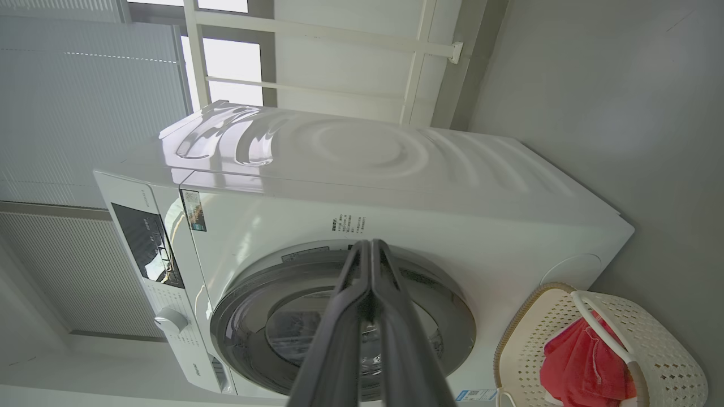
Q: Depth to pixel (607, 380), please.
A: 39.0 centimeters
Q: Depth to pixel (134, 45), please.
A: 124.5 centimeters
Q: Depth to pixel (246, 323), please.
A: 48.5 centimeters
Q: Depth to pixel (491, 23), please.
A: 91.0 centimeters
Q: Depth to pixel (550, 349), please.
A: 47.9 centimeters
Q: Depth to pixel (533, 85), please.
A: 73.6 centimeters
